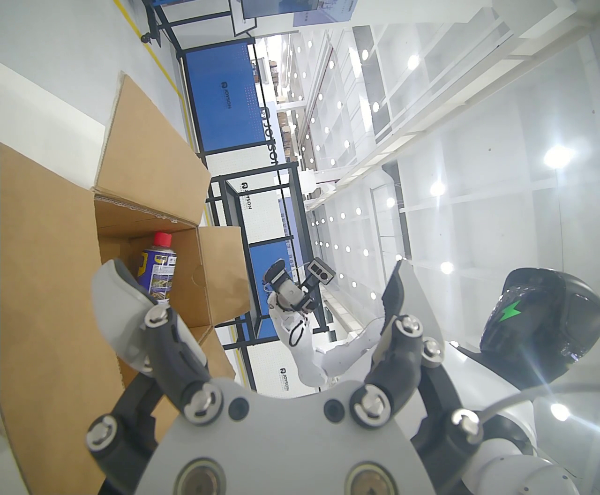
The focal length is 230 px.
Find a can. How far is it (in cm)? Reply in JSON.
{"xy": [160, 270], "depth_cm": 42.7}
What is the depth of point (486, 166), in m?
3.270
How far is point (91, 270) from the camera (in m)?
0.180
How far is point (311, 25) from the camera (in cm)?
282.3
